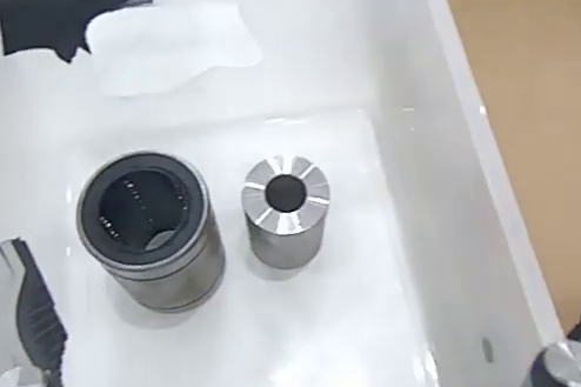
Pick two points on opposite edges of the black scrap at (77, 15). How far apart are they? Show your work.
Actual size ~ 6.3 cm
Endpoints: (0, 32), (150, 1)
Apparent size = sqrt((150 - 0)**2 + (32 - 1)**2) = 153 px
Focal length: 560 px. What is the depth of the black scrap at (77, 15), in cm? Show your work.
Distance from the camera = focal length * actual size / apparent size = 560 * 6.3 / 153 = 23.1 cm
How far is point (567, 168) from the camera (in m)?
0.305
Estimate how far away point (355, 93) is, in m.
0.301
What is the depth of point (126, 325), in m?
0.267
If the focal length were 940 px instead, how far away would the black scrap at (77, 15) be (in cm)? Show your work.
Distance from the camera = focal length * actual size / apparent size = 940 * 6.3 / 153 = 38.7 cm
